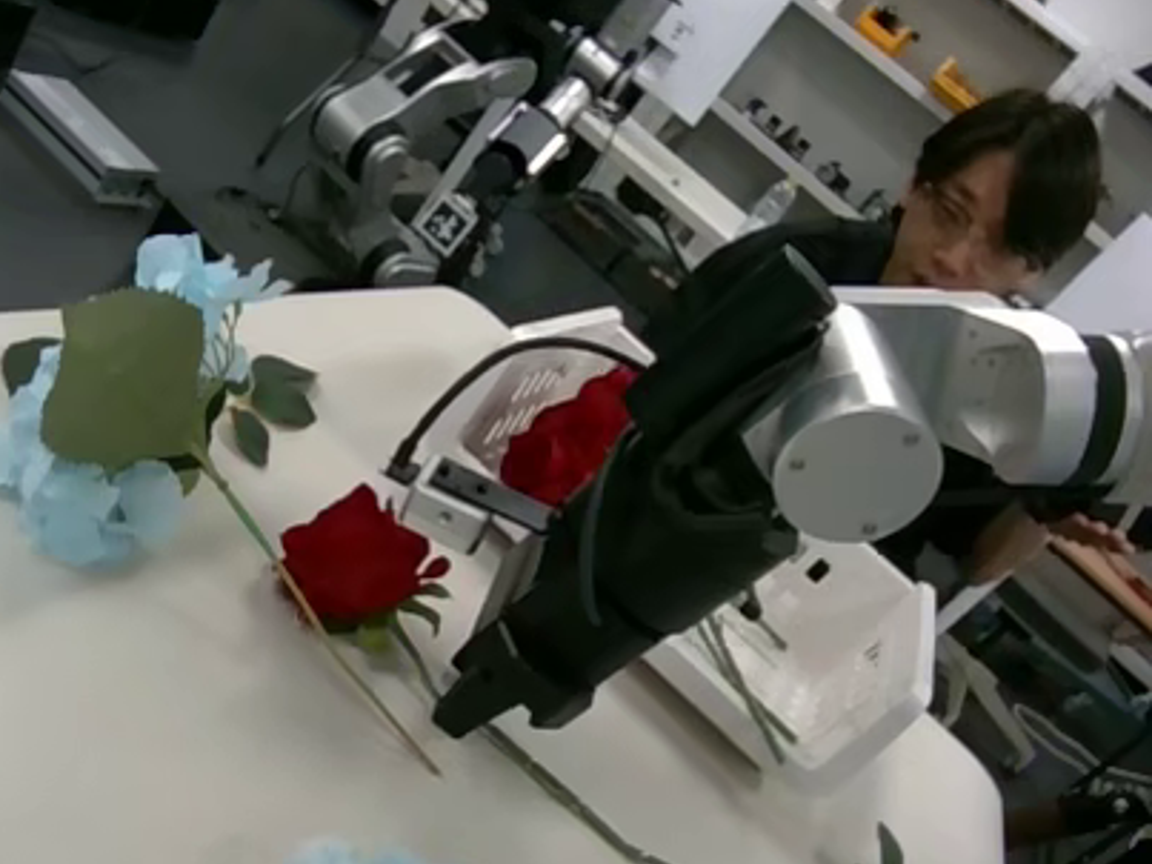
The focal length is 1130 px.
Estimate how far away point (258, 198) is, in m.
3.145
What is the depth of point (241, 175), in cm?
329.5
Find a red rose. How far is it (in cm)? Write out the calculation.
Location: (358, 559)
Endpoints: (330, 506), (394, 608)
Size in pixels = √((394 - 330)² + (608 - 506)²) = 120 px
Actual size ≈ 6.4 cm
Distance from the camera = focal length · actual size / size in pixels = 1130 · 6.4 / 120 = 60.3 cm
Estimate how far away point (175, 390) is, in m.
0.492
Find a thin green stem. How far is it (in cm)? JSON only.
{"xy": [344, 665], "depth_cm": 57.5}
